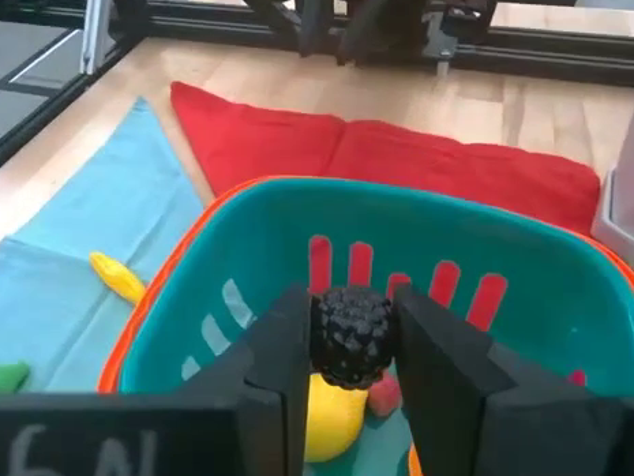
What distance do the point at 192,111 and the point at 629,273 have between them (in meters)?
0.404

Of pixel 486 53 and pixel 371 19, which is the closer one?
pixel 371 19

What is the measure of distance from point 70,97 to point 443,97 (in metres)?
0.428

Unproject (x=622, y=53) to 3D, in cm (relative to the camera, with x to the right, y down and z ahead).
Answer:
(33.3, -20.1, 49.2)

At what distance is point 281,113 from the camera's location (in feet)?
1.509

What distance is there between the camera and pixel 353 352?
0.299ft

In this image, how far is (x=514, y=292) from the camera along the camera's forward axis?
0.256 m

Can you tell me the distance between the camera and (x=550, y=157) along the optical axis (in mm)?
405

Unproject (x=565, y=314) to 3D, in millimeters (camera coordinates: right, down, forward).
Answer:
(131, 40, 239)

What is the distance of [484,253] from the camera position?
0.816ft

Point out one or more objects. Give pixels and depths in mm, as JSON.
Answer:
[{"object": "tupperware", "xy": [464, 253], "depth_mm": 254}]

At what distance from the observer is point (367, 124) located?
440 mm

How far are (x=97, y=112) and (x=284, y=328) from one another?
19.60 inches

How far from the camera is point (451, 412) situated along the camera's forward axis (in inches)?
2.67

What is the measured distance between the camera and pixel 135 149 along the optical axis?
433 mm

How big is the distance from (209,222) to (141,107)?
11.84 inches

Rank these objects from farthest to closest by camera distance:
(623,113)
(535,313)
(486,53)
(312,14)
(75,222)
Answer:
(486,53), (623,113), (75,222), (312,14), (535,313)

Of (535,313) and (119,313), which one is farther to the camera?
(119,313)
